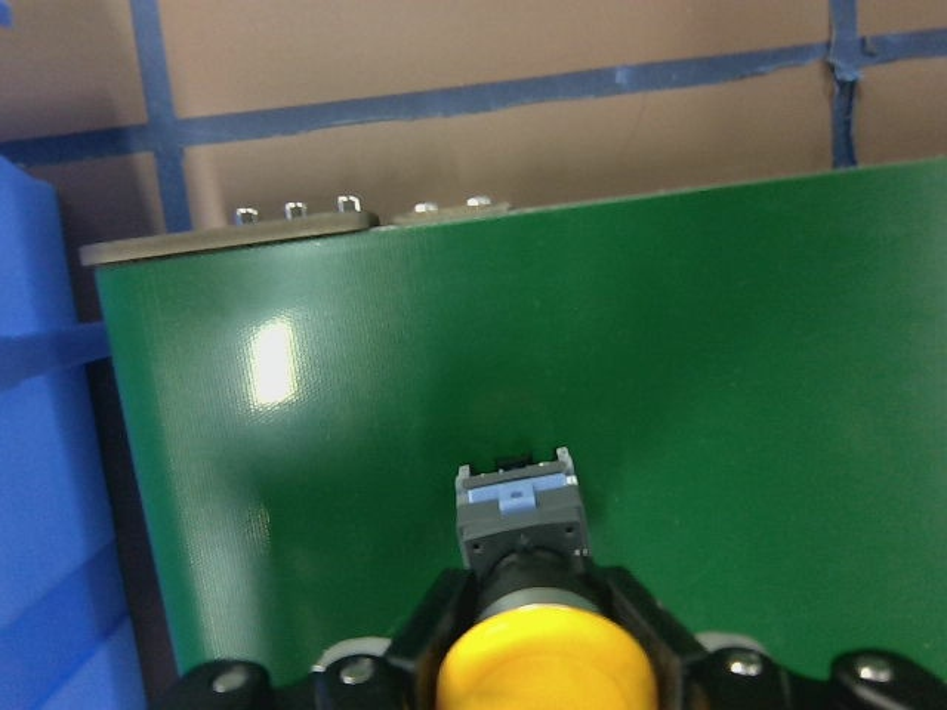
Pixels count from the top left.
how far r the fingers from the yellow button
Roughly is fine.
About 4 cm
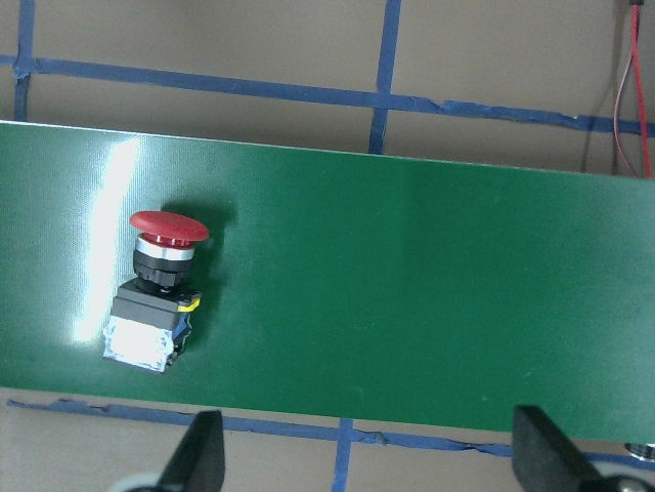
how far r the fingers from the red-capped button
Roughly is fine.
About 14 cm
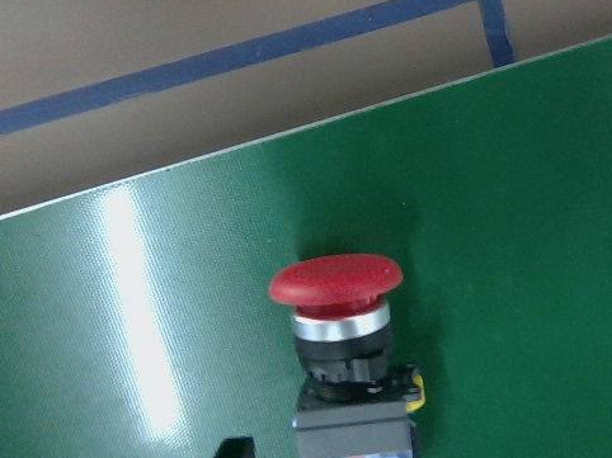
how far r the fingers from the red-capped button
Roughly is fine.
About 5 cm
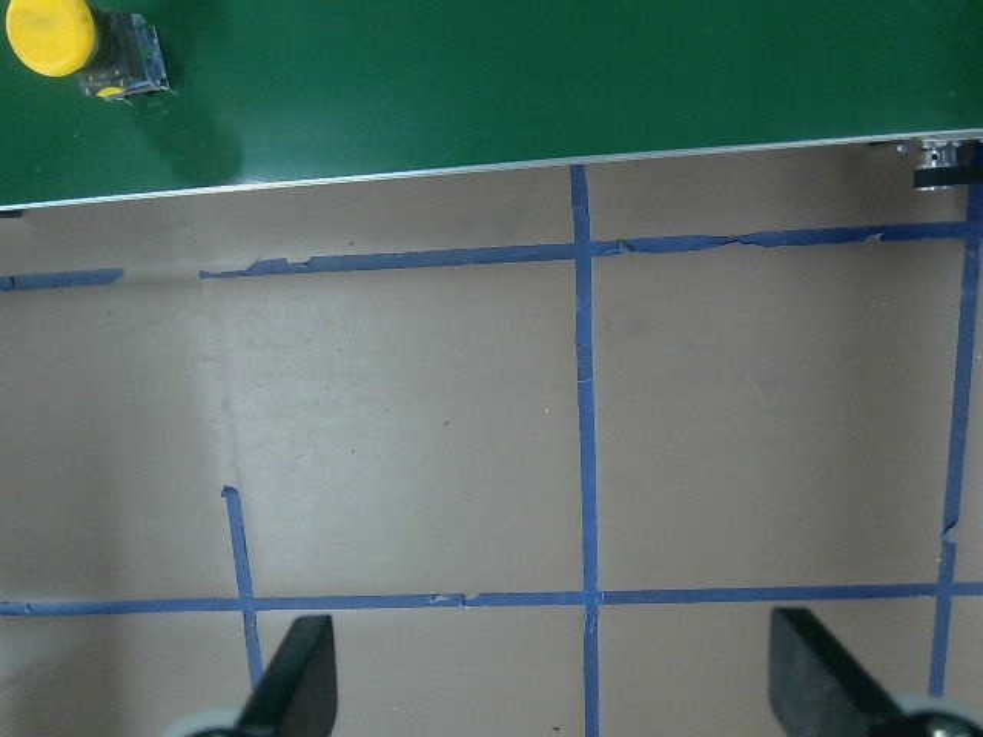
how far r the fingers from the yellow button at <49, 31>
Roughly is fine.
About 34 cm
